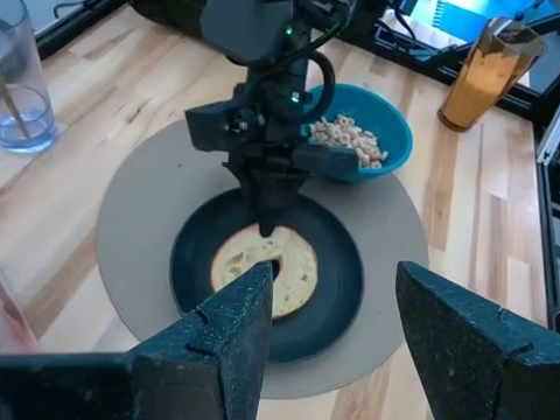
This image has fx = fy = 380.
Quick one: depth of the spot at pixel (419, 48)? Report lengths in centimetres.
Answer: Around 70.0 centimetres.
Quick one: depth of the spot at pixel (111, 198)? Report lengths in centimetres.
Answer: Around 42.4 centimetres.
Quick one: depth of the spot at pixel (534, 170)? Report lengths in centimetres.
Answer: Around 60.3 centimetres.
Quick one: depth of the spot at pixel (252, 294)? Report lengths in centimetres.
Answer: Around 8.3 centimetres.
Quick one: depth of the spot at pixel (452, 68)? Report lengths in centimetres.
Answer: Around 68.0 centimetres.
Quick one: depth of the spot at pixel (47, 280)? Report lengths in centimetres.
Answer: Around 36.6 centimetres.
